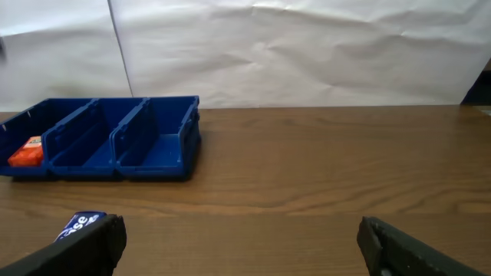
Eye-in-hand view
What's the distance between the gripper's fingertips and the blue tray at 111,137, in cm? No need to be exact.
around 31 cm
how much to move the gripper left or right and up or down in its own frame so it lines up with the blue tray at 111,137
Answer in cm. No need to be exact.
19 cm to the left, 9 cm down
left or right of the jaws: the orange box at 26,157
left
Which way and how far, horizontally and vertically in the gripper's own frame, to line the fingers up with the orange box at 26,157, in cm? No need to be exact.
33 cm to the left, 12 cm down
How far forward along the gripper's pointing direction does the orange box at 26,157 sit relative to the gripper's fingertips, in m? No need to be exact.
around 0.23 m
